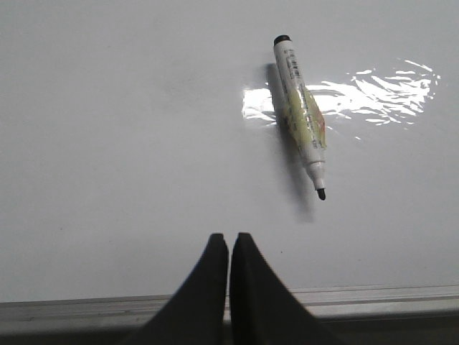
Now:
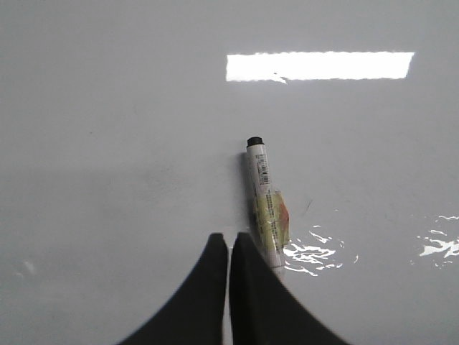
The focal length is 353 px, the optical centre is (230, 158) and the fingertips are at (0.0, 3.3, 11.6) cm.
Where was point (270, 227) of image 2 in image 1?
[305, 121]
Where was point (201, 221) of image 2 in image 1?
[227, 128]
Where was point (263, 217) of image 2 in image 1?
[296, 113]
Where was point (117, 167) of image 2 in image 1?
[135, 79]
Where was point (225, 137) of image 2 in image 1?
[250, 48]
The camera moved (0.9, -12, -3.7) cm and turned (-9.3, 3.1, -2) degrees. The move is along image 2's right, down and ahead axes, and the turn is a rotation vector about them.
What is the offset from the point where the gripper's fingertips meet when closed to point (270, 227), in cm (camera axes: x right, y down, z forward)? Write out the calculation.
Match in image 1: (305, 121)
Lens distortion: small
With the camera's turn undone = (305, 121) rotated by (9.3, -3.1, 2) degrees = (289, 65)
Disparity in y = 65 - 227 = -162 px
Pixels from centre = 65 - 158 = -93 px
Depth = (focal length * move down - pixels from centre * move ahead) / disparity = (353 * (-12) - (-93) * (-3.7)) / (-162) = (-4236 - 344.1) / (-162) = -4580.1 / (-162) = 28.3 cm
Right of the camera = (x - centre x) * depth / focal length = (270 - 230) * 28.3 / 353 = 3.2 cm
Down from the camera = (y - centre y) * depth / focal length = (227 - 158) * 28.3 / 353 = 5.5 cm
From the fingertips = (right, down, depth) - fingertips = (3.2, 5.5, 28.3) - (0.0, 3.3, 11.6) = (3.2, 2.2, 16.7) cm
If I closed now, would that point be between the fingertips? no
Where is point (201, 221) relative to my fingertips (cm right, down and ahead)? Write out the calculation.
Match in image 1: (227, 128)
Lens distortion: small
With the camera's turn undone = (227, 128) rotated by (9.3, -3.1, 2) degrees = (210, 68)
Disparity in y = 68 - 221 = -153 px
Pixels from centre = 68 - 158 = -90 px
Depth = (focal length * move down - pixels from centre * move ahead) / disparity = (353 * (-12) - (-90) * (-3.7)) / (-153) = (-4236 - 333) / (-153) = -4569 / (-153) = 29.9 cm
Right of the camera = (x - centre x) * depth / focal length = (201 - 230) * 29.9 / 353 = -2.5 cm
Down from the camera = (y - centre y) * depth / focal length = (221 - 158) * 29.9 / 353 = 5.3 cm
From the fingertips = (right, down, depth) - fingertips = (-2.5, 5.3, 29.9) - (0.0, 3.3, 11.6) = (-2.5, 2.0, 18.3) cm
If I closed now, would that point be between the fingertips? no
